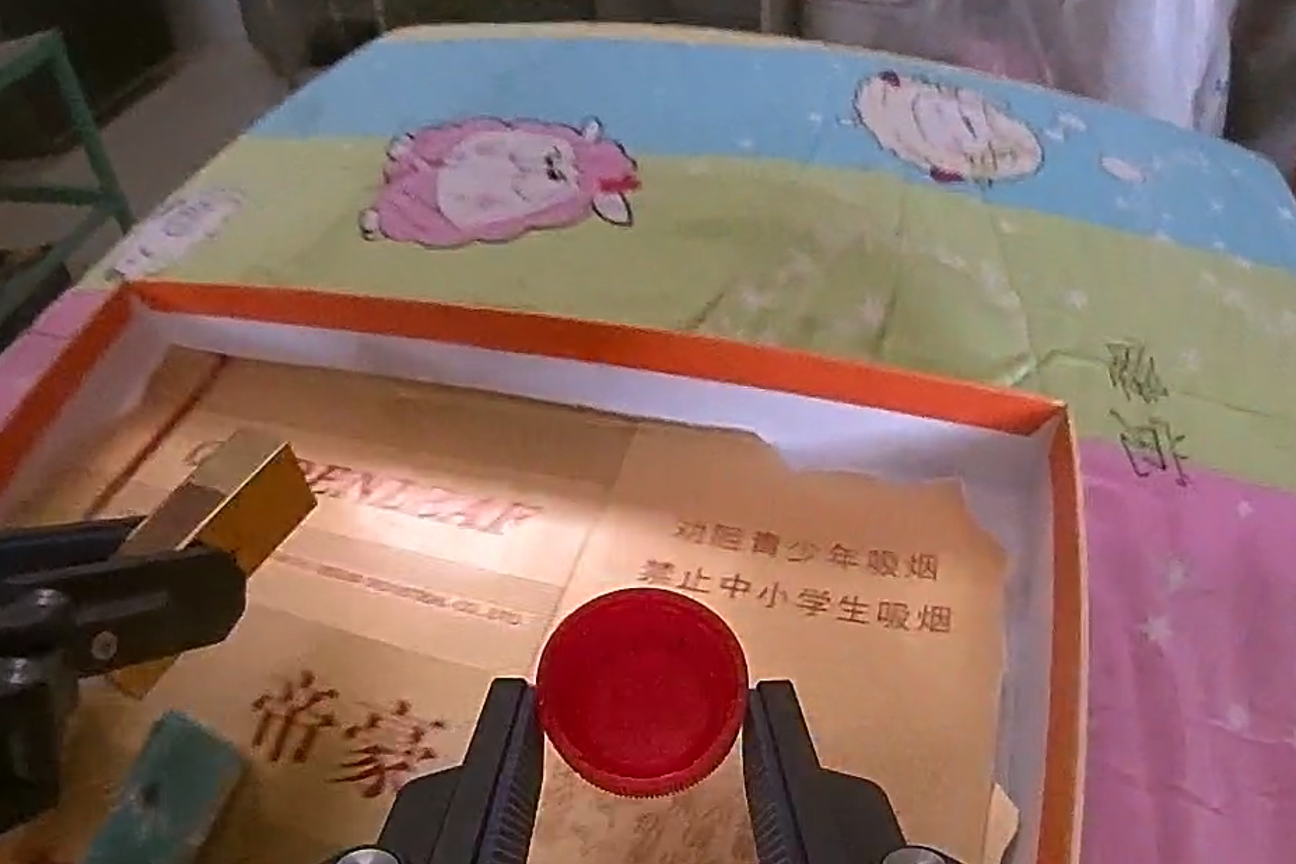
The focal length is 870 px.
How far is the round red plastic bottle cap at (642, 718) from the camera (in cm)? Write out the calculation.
True size ≈ 3.1 cm
Edge pixels: (642, 587), (642, 797)
Apparent size = 797 - 587 = 210 px
Depth = focal length * true size / apparent size = 870 * 3.1 / 210 = 12.8 cm
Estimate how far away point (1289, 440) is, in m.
0.230
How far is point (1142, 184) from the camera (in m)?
0.328
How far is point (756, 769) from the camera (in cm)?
10.7
